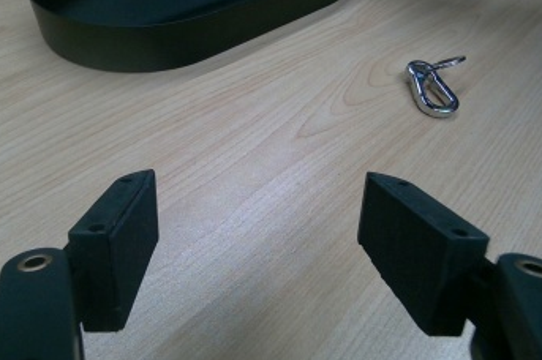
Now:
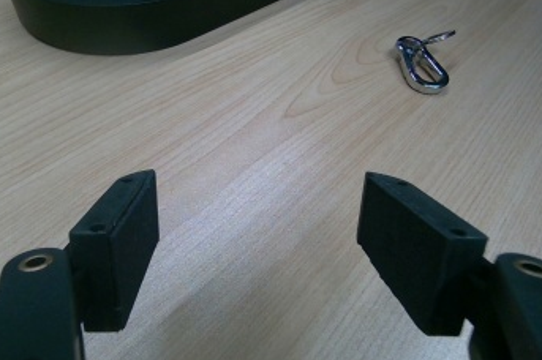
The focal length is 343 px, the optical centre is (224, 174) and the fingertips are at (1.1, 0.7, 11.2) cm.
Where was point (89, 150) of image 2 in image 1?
[108, 166]
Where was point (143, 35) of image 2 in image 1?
[161, 54]
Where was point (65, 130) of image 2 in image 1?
[85, 145]
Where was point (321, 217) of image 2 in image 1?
[333, 237]
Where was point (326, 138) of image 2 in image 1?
[337, 159]
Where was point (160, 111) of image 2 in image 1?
[176, 128]
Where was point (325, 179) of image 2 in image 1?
[336, 200]
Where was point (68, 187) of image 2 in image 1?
[88, 201]
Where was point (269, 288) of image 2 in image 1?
[282, 306]
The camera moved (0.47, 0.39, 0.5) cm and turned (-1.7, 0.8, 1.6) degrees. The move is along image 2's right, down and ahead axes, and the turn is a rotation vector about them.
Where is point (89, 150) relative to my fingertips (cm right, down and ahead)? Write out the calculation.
Same point in image 1: (108, 166)
Lens distortion: small
Corrected for the turn = (108, 166) rotated by (1.7, -0.8, -1.6) degrees = (102, 159)
Shift in x = 102 - 89 = 13 px
Pixels from centre = 102 - 224 = -122 px
Depth = (focal length * move right - pixels from centre * move ahead) / shift = (343 * 0.47 - (-122) * 0.5) / 13 = (161.21 - (-61)) / 13 = 222.21 / 13 = 17.1 cm
Right of the camera = (x - centre x) * depth / focal length = (89 - 224) * 17.1 / 343 = -6.7 cm
Down from the camera = (y - centre y) * depth / focal length = (150 - 174) * 17.1 / 343 = -1.2 cm
Offset = (right, down, depth) - fingertips = (-6.7, -1.2, 17.1) - (1.1, 0.7, 11.2) = (-7.8, -1.9, 5.9) cm
Is that point where the fingertips would close? no
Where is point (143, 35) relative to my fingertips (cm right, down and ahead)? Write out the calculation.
Same point in image 1: (161, 54)
Lens distortion: small
Corrected for the turn = (161, 54) rotated by (1.7, -0.8, -1.6) degrees = (152, 44)
Shift in x = 152 - 143 = 9 px, too small to triangulate
Estimated depth: about 20.9 cm
Right of the camera = (x - centre x) * depth / focal length = (143 - 224) * 20.9 / 343 = -4.9 cm
Down from the camera = (y - centre y) * depth / focal length = (35 - 174) * 20.9 / 343 = -8.5 cm
Offset = (right, down, depth) - fingertips = (-4.9, -8.5, 20.9) - (1.1, 0.7, 11.2) = (-6.0, -9.2, 9.7) cm
Is that point where the fingertips would close? no
